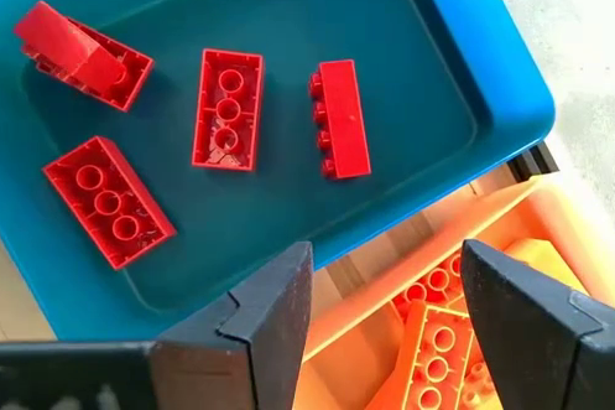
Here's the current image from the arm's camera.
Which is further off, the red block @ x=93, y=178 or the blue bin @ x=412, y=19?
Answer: The blue bin.
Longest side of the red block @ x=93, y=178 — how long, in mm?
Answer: Approximately 66 mm.
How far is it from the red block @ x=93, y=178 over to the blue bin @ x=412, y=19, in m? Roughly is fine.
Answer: Approximately 0.22 m.
